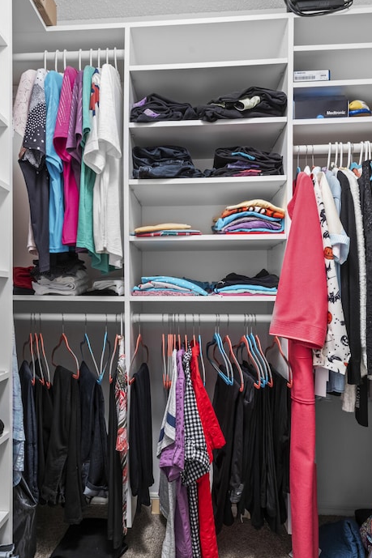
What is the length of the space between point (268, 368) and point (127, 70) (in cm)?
145

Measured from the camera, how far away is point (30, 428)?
5.13ft

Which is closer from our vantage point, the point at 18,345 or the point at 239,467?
the point at 239,467

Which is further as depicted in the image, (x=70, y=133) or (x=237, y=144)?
(x=237, y=144)

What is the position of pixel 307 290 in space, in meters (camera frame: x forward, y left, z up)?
(1.43, -0.46, -0.05)

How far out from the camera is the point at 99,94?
163 cm

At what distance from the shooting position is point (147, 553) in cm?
161

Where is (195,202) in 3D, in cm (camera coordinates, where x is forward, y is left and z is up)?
(204, -5, 40)

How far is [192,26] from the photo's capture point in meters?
1.71

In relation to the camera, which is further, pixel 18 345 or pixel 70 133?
pixel 18 345

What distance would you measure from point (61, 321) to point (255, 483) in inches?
45.1

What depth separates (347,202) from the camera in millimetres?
1535

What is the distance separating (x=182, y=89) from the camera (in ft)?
6.30

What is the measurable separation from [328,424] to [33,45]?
2.42m

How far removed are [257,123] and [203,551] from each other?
179 cm

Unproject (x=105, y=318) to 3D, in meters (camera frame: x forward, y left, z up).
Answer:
(1.71, 0.37, -0.19)

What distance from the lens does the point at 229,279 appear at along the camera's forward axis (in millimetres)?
1772

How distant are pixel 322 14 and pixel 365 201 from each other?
86cm

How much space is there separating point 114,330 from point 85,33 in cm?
140

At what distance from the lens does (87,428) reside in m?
1.59

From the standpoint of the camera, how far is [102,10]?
2.14m
